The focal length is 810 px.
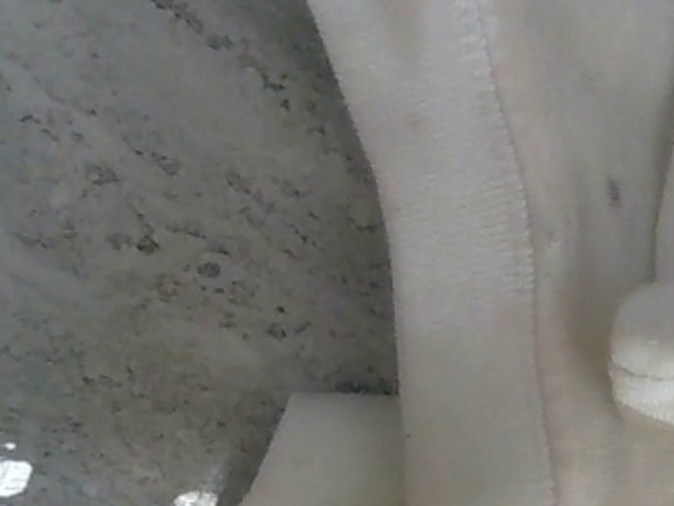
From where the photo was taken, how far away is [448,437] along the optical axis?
0.352 ft

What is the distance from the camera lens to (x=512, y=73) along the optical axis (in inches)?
4.15

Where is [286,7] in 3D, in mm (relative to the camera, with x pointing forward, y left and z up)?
(100, 6, 30)

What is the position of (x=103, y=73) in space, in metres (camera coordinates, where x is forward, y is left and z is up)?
(0.099, 0.027, 0.021)

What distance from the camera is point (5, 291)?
0.10 metres

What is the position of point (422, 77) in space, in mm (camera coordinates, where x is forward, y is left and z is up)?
(104, -11, 23)

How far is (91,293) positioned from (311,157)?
3.2 cm

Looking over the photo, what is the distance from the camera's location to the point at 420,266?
4.26 inches

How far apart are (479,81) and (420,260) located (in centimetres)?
2.5

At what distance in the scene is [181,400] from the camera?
0.11m

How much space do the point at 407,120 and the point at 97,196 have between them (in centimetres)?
4.0

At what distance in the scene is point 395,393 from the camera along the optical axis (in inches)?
4.50

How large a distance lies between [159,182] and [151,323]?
0.061ft

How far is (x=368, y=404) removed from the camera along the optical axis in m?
0.11

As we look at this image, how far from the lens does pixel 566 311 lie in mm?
113

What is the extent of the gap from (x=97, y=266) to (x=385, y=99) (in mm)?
42

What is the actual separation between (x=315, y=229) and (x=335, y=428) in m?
0.03

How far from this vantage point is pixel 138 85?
0.10 m
